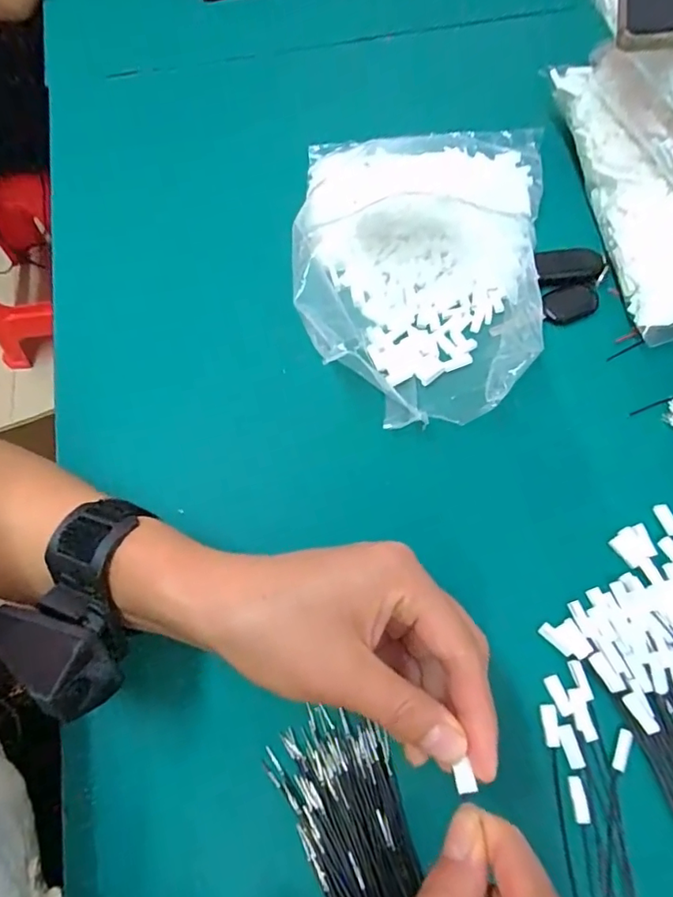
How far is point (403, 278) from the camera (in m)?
0.346
